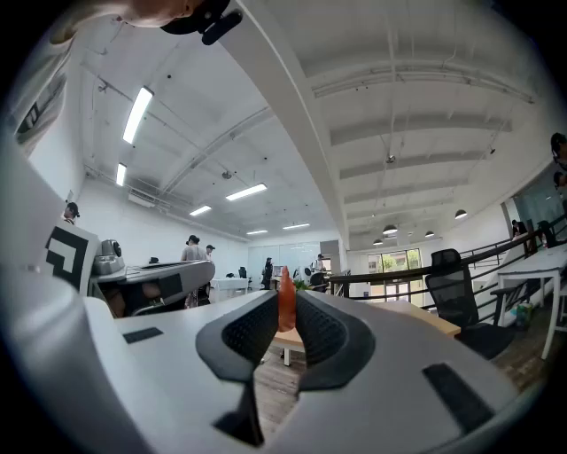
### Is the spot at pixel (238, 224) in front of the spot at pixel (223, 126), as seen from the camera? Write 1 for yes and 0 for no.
0

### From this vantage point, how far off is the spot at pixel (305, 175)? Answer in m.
Approx. 3.92 meters.

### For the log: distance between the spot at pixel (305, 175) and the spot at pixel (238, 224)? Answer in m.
Approx. 4.76 meters.

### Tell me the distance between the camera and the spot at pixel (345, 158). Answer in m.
Approx. 3.23 meters.

